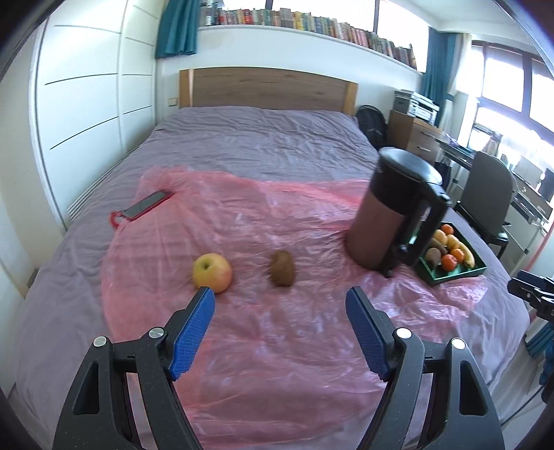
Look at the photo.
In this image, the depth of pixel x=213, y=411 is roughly 0.179 meters.
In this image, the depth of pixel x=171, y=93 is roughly 1.408 meters.
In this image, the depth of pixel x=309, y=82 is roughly 1.471 meters.
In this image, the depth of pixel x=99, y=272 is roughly 0.314 meters.
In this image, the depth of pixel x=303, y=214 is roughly 0.495 meters.
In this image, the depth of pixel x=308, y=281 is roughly 0.379 meters.
